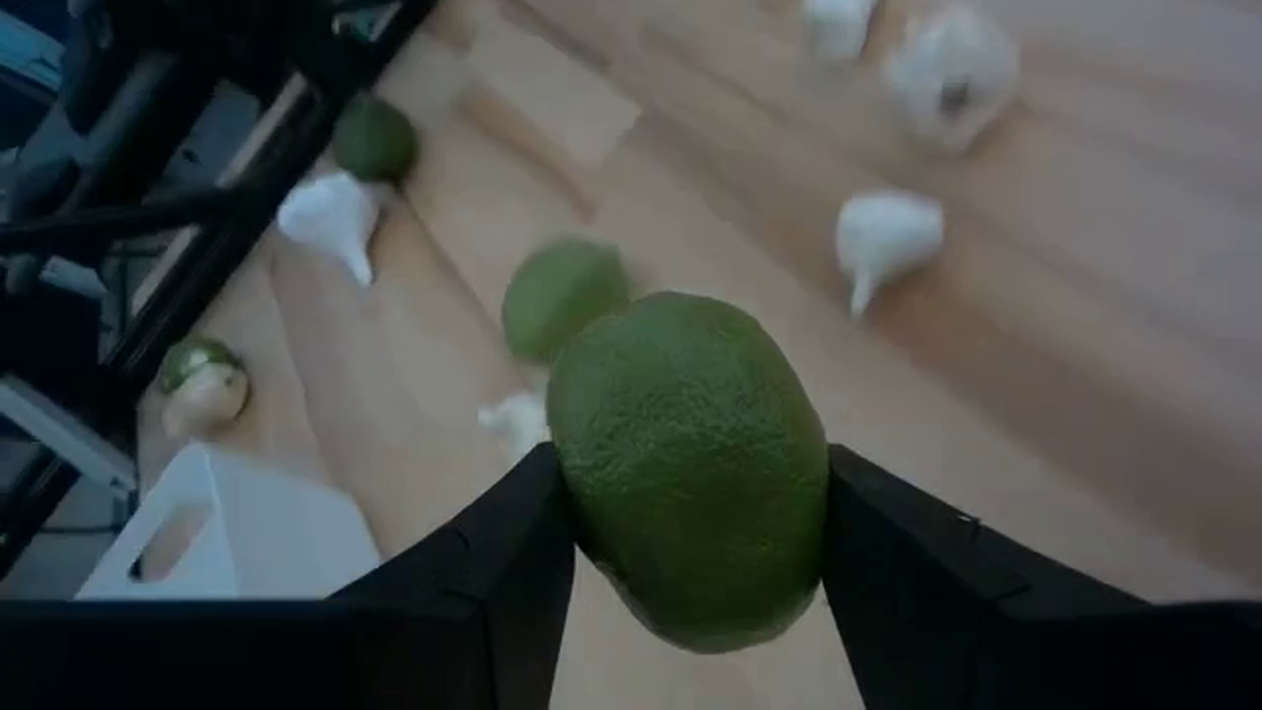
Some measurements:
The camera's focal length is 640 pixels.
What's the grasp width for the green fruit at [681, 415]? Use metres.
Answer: approximately 0.037 metres
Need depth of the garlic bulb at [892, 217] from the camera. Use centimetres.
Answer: approximately 20.1 centimetres
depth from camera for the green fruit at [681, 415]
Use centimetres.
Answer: approximately 8.8 centimetres
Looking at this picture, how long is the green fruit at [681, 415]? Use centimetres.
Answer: approximately 5.3 centimetres
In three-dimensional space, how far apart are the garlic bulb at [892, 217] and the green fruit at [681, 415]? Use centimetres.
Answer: approximately 14.5 centimetres
